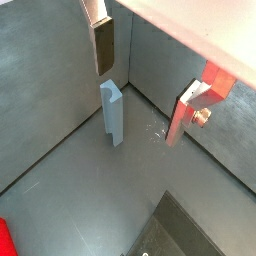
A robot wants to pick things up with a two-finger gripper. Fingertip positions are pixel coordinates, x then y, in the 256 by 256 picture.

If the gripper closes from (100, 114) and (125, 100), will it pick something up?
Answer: Yes

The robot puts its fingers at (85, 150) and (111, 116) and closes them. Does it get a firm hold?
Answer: No

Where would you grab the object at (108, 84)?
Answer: [[100, 111], [123, 101]]

